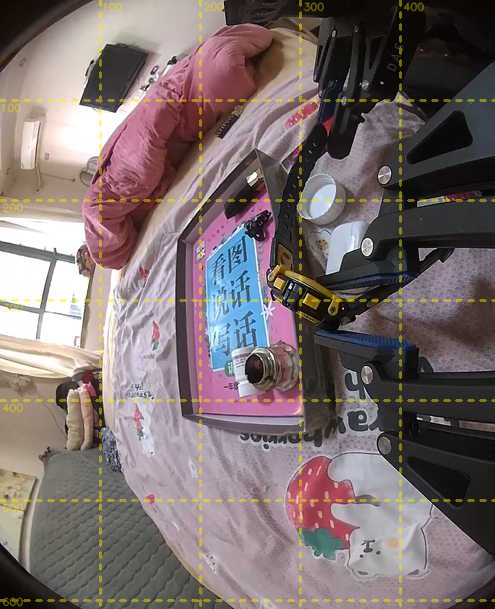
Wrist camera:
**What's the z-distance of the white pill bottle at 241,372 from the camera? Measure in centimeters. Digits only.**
21.5

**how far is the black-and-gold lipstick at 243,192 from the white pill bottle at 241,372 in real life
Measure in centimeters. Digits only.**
21.2

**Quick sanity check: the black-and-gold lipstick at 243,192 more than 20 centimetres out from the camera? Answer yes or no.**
yes

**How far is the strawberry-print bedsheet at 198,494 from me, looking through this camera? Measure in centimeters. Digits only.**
28.7

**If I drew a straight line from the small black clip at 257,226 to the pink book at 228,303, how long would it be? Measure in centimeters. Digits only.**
10.2

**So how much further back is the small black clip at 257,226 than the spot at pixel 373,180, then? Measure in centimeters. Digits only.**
8.1

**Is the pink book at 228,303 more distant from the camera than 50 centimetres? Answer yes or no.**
no

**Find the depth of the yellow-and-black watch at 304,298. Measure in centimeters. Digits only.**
10.1

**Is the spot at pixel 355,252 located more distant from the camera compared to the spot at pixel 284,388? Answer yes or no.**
no

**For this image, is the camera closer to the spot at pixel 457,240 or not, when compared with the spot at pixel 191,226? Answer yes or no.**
yes

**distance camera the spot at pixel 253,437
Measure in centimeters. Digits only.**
23.3

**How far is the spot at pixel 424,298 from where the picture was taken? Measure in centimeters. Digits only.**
13.4

